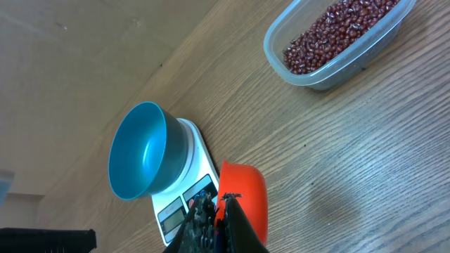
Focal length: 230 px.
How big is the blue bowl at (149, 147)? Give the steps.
Real span: about 15.8 cm
Opposite edges: (131, 199), (164, 110)
Apparent span = sqrt((164 - 131)^2 + (199 - 110)^2) = 95 px
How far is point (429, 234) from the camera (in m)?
0.214
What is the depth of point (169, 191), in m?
0.398
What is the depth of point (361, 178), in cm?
26.0
